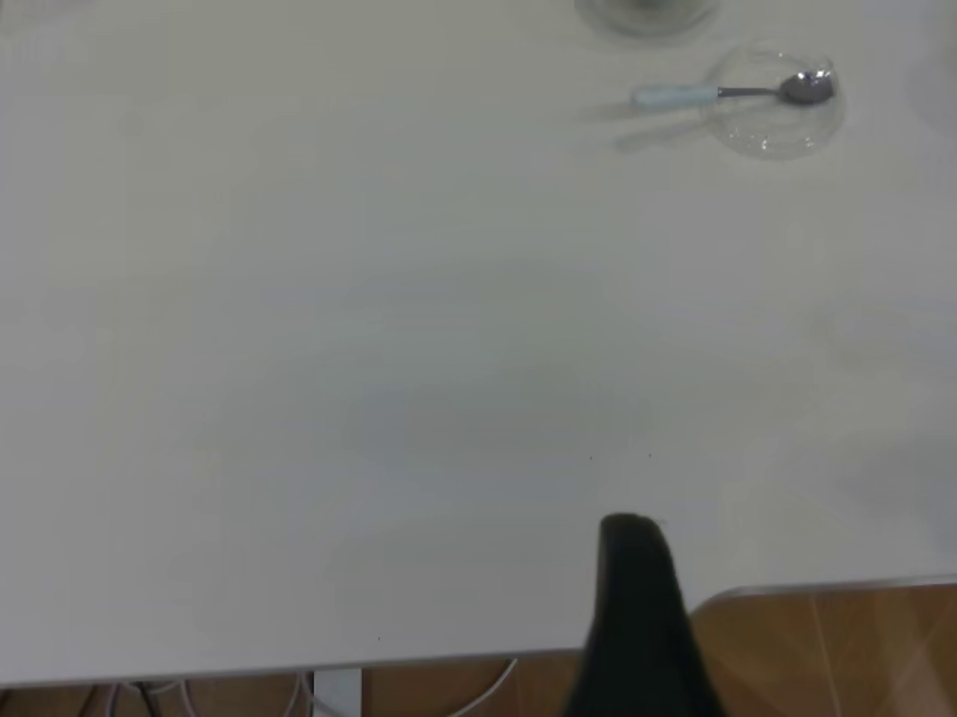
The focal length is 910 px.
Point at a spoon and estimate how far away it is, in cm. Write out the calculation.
Location: (809, 88)
Opposite edges: (631, 103), (834, 86)
Span in pixels = sqrt((834 - 631)**2 + (103 - 86)**2) = 204 px
True span ~ 12.8 cm
Distance from the camera = focal length * true span / span in pixels = 910 * 12.8 / 204 = 57.1 cm
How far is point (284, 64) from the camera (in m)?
0.609
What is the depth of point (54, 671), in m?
0.453
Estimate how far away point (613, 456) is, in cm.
48.8
